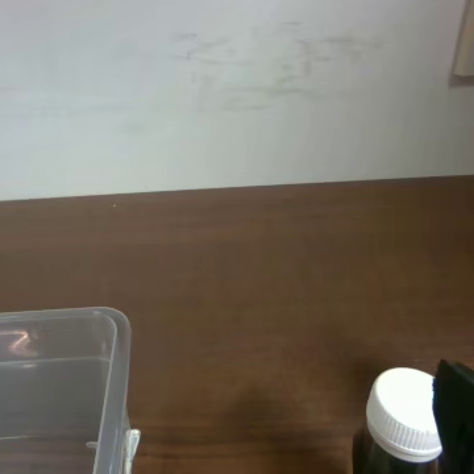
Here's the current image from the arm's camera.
> Tool tip moves 0.022m along its heading. Still short of the dark bottle afterwards?
A. No B. Yes
B.
> My hand camera: how far up or down to the dark bottle from my aim?
A. up by 0.067m B. down by 0.067m
B.
> In this wrist-cam shot, is the dark bottle on the left or the right side of the fingers?
A. right B. left
A.
